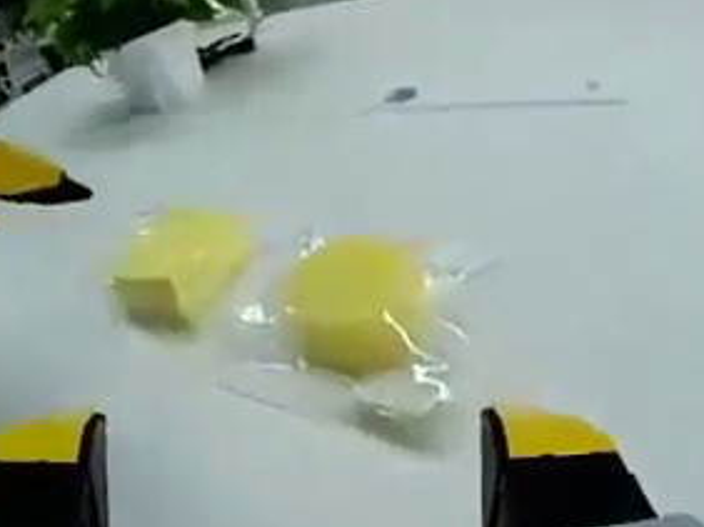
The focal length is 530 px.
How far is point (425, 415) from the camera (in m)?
0.231
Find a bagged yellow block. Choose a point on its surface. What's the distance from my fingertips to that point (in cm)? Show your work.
Where the fingertips would meet: pixel (336, 402), depth ≈ 12.8 cm
Bagged yellow block: pixel (180, 263), depth ≈ 35.3 cm
Forward = object depth − fingertip depth = 35.3 − 12.8 = 22.5 cm
Right of the fingertips ≈ -8.8 cm
Down from the fingertips ≈ -0.3 cm
Straight-line distance = √(forward² + right² + down²) = √(22.5² + (-8.8)² + (-0.3)²) = 24.2 cm
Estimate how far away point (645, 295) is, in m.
0.237
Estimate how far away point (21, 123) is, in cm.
130.6
